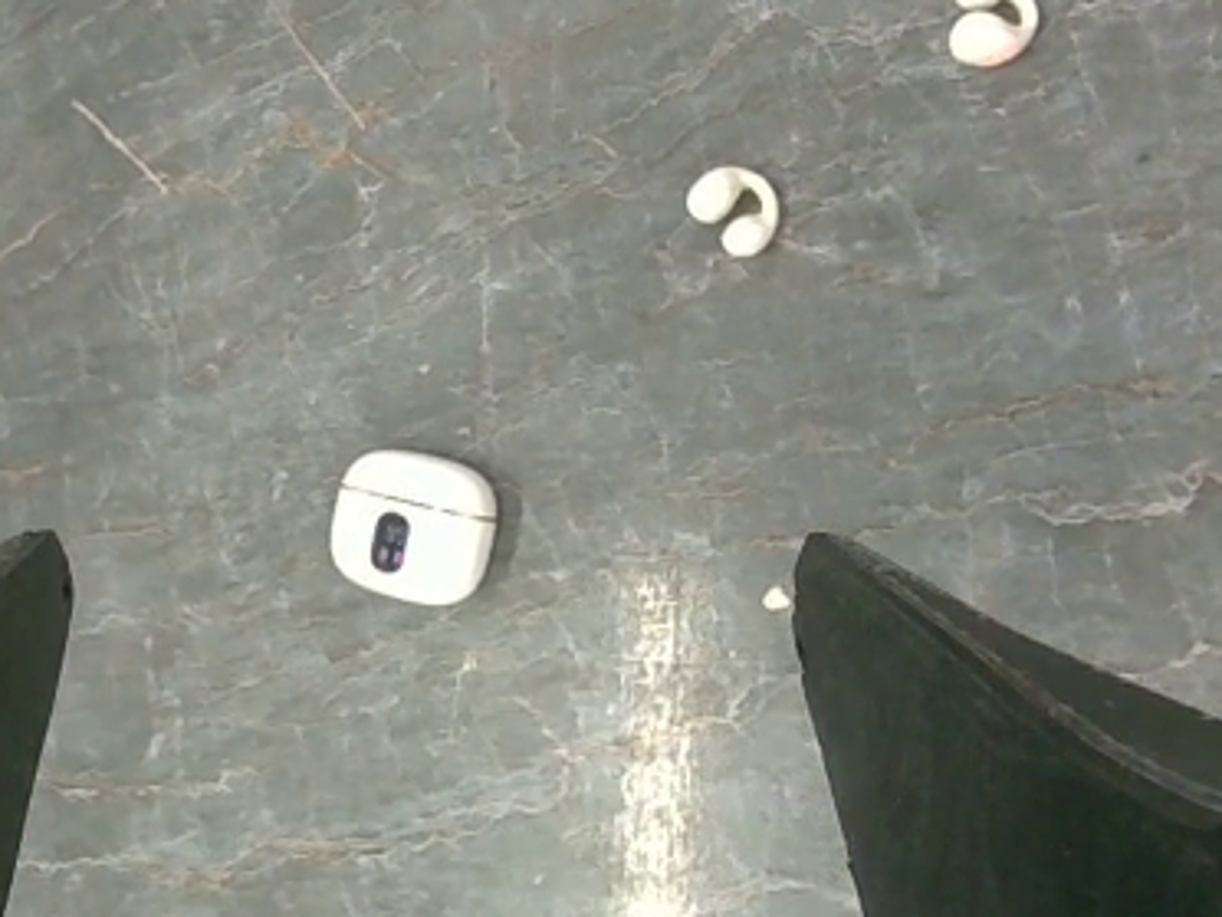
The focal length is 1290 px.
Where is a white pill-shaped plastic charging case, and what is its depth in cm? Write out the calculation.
Pixel: (418, 517)
Edges: (337, 506), (489, 547)
Apparent span = √((489 - 337)² + (547 - 506)²) = 157 px
Physical span ≈ 5.1 cm
Distance from the camera = focal length · physical span / apparent span = 1290 · 5.1 / 157 = 41.9 cm
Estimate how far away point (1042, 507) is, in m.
0.334
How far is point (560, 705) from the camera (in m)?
0.386
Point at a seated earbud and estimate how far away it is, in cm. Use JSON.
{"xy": [987, 41], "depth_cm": 35.1}
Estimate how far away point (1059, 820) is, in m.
0.086
